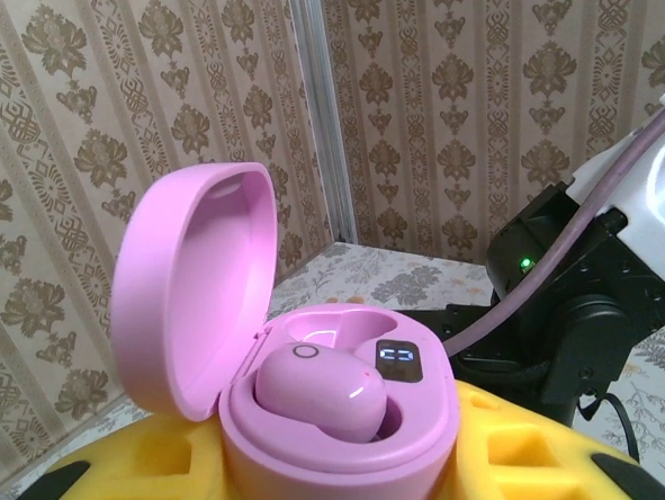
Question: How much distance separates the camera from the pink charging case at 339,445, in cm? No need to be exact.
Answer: 6 cm from the camera.

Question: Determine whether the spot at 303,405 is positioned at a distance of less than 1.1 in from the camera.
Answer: no

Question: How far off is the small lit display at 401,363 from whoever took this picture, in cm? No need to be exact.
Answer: Roughly 8 cm from the viewpoint.

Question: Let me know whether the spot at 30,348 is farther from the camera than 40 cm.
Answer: yes

